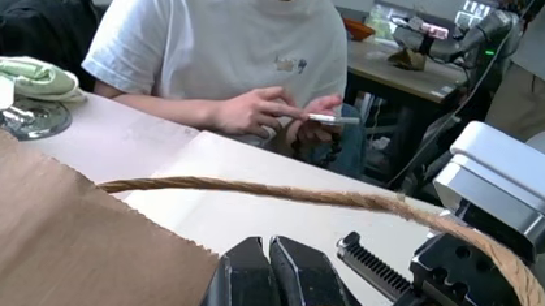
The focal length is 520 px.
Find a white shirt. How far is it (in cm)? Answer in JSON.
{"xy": [190, 30], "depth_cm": 85.4}
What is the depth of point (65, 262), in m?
0.108
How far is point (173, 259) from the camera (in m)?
0.112
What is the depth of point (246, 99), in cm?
82.4
